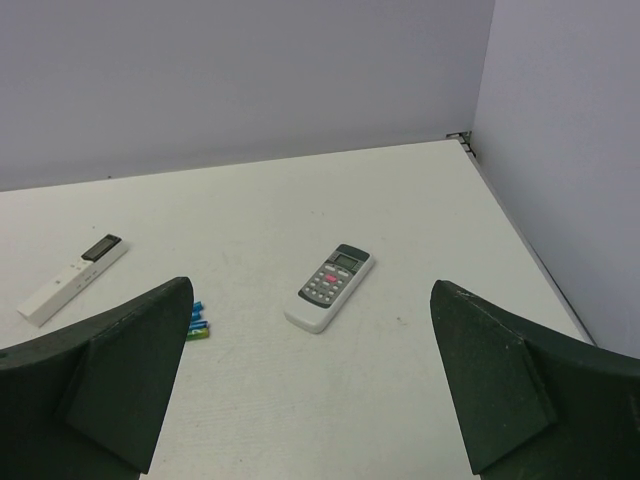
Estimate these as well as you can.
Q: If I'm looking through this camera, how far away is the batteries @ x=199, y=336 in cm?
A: 45.0cm
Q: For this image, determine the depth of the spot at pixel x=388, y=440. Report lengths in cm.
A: 35.4cm
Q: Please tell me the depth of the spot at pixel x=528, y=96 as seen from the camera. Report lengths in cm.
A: 53.6cm
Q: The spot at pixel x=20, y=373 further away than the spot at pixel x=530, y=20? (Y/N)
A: N
